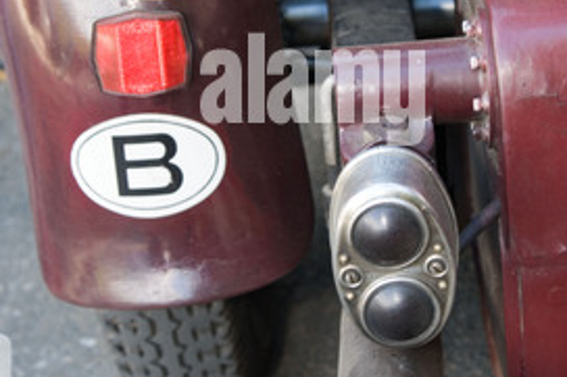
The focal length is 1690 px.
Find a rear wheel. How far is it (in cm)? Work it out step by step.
Location: (194, 353)
Edges: (115, 361), (276, 344)
Apparent size = √((276 − 115)² + (361 − 344)²) = 162 px
Actual size ≈ 13.8 cm
Distance from the camera = focal length × actual size ÷ apparent size = 1690 × 13.8 ÷ 162 = 144.0 cm
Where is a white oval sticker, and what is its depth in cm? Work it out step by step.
Location: (149, 165)
Edges: (71, 165), (224, 163)
Apparent size = √((224 − 71)² + (165 − 163)²) = 153 px
Actual size ≈ 11.2 cm
Distance from the camera = focal length × actual size ÷ apparent size = 1690 × 11.2 ÷ 153 = 123.7 cm
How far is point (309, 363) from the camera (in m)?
1.615
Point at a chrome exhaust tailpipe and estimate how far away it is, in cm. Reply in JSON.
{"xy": [392, 321], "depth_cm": 107.0}
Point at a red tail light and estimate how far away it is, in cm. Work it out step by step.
Location: (142, 53)
Edges: (94, 57), (188, 51)
Apparent size = √((188 − 94)² + (57 − 51)²) = 94 px
Actual size ≈ 6.7 cm
Distance from the camera = focal length × actual size ÷ apparent size = 1690 × 6.7 ÷ 94 = 120.5 cm
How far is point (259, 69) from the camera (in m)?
1.268
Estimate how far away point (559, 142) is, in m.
1.108
